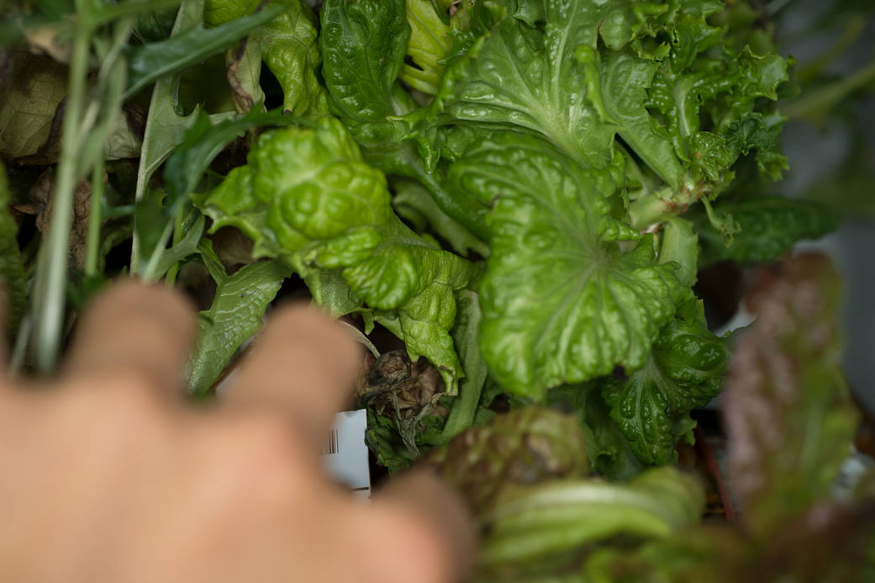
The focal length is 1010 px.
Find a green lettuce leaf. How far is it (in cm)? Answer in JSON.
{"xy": [788, 395], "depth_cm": 23.2}
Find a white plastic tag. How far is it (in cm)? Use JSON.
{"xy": [348, 452], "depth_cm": 37.2}
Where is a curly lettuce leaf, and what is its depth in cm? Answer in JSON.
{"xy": [345, 235], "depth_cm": 31.2}
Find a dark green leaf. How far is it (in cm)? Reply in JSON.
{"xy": [560, 268], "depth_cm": 30.0}
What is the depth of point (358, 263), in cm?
31.5
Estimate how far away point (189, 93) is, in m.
0.36
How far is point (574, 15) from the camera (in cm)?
34.0
